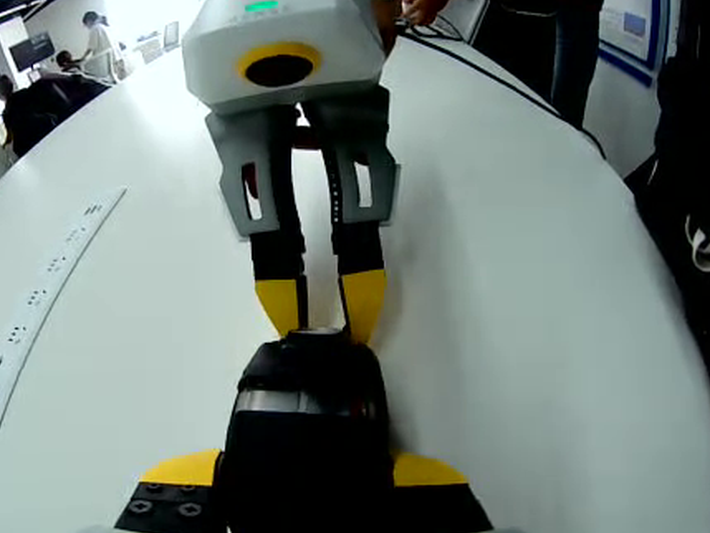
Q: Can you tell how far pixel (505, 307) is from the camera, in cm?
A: approximately 20.2 cm
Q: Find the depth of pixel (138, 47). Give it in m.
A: approximately 3.398 m
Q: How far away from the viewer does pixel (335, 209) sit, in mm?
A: approximately 162 mm
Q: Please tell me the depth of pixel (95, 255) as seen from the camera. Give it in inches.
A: approximately 10.0 in
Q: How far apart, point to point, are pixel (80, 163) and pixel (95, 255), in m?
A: approximately 0.315 m
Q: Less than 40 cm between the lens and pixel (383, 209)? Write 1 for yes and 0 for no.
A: 1
